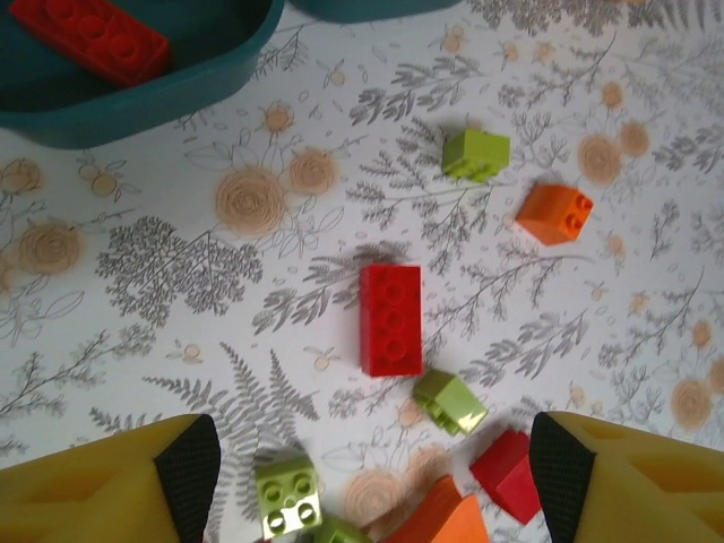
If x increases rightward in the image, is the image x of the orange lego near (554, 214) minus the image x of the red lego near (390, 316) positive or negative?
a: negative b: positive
b
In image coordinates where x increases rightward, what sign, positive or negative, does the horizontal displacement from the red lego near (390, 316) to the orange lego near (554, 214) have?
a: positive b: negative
a
